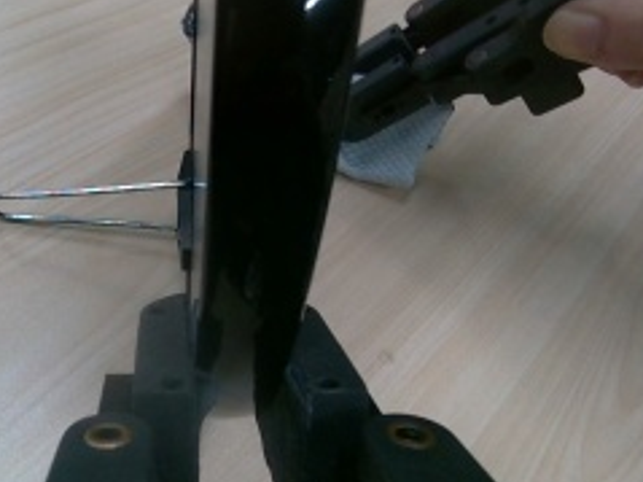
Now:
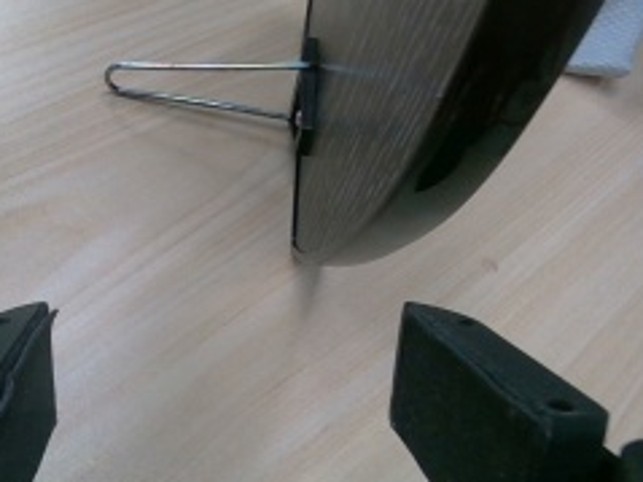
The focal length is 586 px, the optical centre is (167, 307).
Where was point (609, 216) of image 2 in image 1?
[500, 290]
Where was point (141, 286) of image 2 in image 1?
[33, 427]
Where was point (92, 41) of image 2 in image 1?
out of view
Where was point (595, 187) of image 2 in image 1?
[486, 260]
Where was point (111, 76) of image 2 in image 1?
out of view
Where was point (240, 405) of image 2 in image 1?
out of view
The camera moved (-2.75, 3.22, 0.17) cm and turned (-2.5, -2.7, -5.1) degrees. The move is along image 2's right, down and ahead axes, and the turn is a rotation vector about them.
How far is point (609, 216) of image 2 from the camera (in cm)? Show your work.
Same point in image 1: (500, 290)
Lens distortion: small
Corrected for the turn = (500, 290) rotated by (2.5, 2.7, 5.1) degrees = (539, 295)
Parallax in y = 295 - 216 = 79 px
Pixels from centre = 295 - 307 = -12 px
Depth = (focal length * move down - pixels from centre * move ahead) / parallax = (586 * 3.22 - (-12) * 0.17) / 79 = (1886.92 - (-2.04)) / 79 = 1888.96 / 79 = 23.9 cm
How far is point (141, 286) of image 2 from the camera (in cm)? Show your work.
Same point in image 1: (33, 427)
Lens distortion: small
Corrected for the turn = (33, 427) rotated by (2.5, 2.7, 5.1) degrees = (54, 389)
Parallax in y = 389 - 286 = 103 px
Pixels from centre = 389 - 307 = 82 px
Depth = (focal length * move down - pixels from centre * move ahead) / parallax = (586 * 3.22 - 82 * 0.17) / 103 = (1886.92 - 13.94) / 103 = 1872.98 / 103 = 18.2 cm
